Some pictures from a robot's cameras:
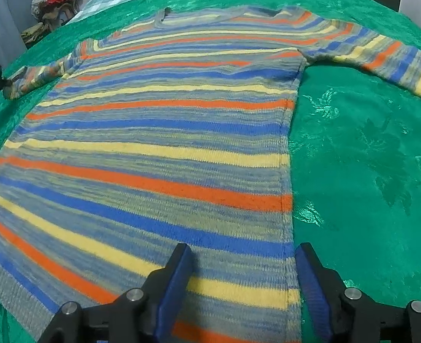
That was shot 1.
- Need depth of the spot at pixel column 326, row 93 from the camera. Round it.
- 18 cm
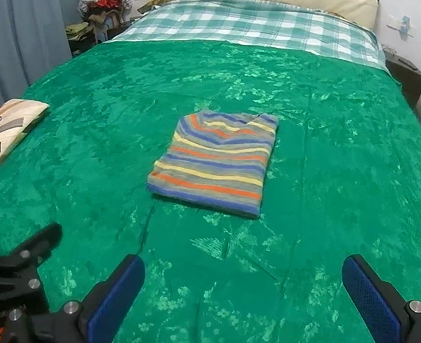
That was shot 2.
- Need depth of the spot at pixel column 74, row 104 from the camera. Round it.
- 67 cm
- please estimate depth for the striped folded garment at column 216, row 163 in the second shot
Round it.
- 44 cm
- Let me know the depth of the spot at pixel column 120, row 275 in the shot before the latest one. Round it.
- 12 cm
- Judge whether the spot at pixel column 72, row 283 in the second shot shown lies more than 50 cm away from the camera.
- no
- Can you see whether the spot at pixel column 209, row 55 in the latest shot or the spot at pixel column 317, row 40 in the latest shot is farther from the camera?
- the spot at pixel column 317, row 40 in the latest shot
